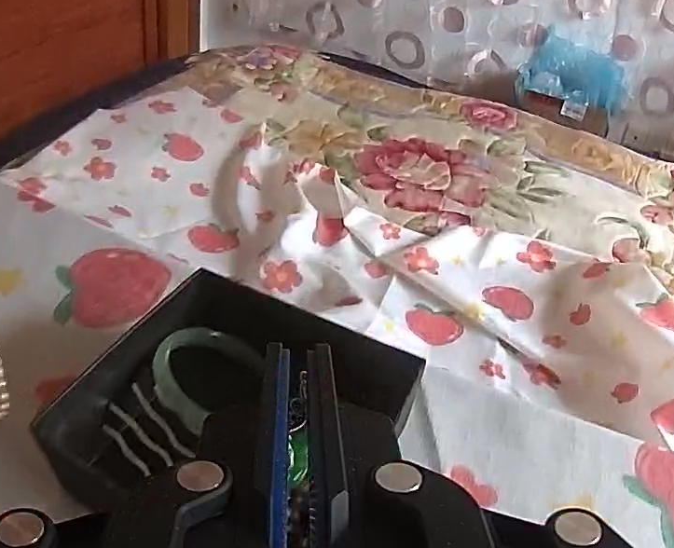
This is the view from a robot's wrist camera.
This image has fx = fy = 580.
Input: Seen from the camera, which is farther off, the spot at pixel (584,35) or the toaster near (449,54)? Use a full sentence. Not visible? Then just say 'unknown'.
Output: unknown
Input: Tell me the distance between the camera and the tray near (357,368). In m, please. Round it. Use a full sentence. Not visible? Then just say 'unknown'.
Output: The camera is separated from the tray near (357,368) by 0.27 metres.
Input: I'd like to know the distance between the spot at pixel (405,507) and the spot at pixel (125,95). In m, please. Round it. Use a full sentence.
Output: The spot at pixel (125,95) lies at a distance from the spot at pixel (405,507) of about 1.18 metres.
